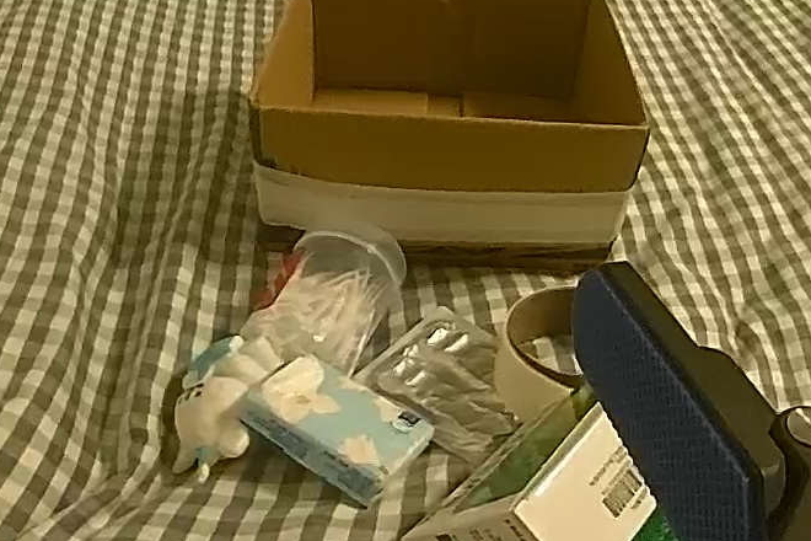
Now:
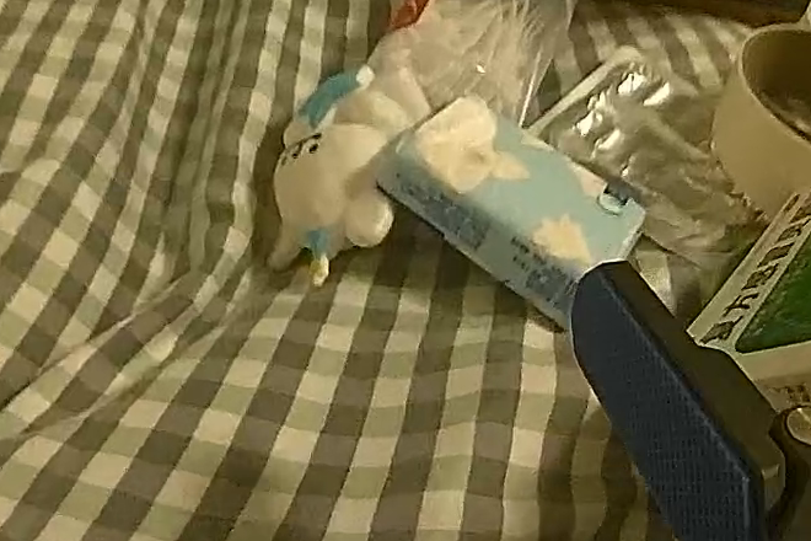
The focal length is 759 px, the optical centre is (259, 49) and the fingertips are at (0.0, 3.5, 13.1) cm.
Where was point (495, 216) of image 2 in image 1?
[313, 437]
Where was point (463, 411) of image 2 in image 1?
out of view
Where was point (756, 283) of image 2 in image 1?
[484, 471]
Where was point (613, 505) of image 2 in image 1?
out of view
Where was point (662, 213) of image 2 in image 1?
[448, 428]
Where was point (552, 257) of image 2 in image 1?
[351, 462]
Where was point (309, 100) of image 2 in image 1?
[200, 356]
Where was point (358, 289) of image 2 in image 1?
[229, 484]
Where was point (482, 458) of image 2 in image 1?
out of view
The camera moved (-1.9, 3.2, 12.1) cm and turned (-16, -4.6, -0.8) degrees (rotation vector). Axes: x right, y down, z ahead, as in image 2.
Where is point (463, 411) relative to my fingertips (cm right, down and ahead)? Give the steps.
Same point in image 1: out of view, so can't triangulate
Depth ≈ 16.0 cm
Right of the camera ≈ 4.8 cm
Down from the camera ≈ 8.5 cm
Offset = (right, down, depth) - fingertips = (4.8, 8.5, 16.0) - (0.0, 3.5, 13.1) = (4.8, 5.0, 2.9) cm
Is that point where the fingertips would close? no
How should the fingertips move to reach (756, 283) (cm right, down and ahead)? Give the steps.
Same point in image 1: (484, 471)
Lens distortion: too large to triangulate
Depth ≈ 14.3 cm
Right of the camera ≈ 11.6 cm
Down from the camera ≈ 5.5 cm
Offset = (right, down, depth) - fingertips = (11.6, 5.5, 14.3) - (0.0, 3.5, 13.1) = (11.6, 2.0, 1.2) cm
Is that point where the fingertips would close? no
